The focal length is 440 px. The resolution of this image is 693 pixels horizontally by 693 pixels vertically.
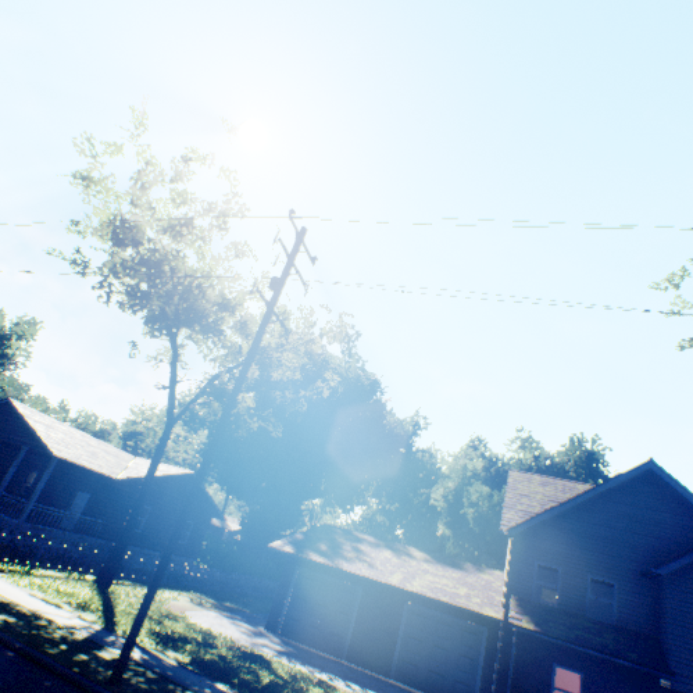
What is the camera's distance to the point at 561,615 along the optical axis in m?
16.9

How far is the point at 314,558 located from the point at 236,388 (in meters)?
12.3

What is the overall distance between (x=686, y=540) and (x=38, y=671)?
21.7 meters

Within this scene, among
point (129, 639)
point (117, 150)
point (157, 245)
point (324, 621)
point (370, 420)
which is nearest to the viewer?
point (129, 639)

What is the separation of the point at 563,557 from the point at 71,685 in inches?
701

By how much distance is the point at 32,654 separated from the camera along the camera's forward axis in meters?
8.52

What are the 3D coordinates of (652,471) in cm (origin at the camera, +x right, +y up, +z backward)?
(1324, -556, -1902)

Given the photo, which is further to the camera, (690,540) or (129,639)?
(690,540)

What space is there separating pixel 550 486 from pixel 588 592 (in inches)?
265

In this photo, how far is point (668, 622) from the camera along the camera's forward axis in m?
15.3

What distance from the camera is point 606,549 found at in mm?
17944

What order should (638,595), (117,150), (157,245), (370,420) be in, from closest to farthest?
(638,595) < (117,150) < (157,245) < (370,420)

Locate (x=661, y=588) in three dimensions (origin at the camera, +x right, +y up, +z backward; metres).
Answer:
(12.10, -9.40, -16.53)

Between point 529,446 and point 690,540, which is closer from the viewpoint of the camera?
point 690,540

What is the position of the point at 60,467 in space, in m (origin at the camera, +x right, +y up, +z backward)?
(-18.72, -8.11, -28.40)

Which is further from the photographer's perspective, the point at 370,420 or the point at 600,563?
the point at 370,420

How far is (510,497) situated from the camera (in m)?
22.1

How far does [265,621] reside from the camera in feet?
72.4

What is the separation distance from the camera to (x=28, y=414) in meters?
24.4

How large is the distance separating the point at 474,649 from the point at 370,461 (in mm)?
36188

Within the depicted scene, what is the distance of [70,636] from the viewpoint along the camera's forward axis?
10181 millimetres

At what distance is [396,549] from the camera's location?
23632 mm

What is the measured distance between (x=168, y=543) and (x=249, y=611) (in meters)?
17.6
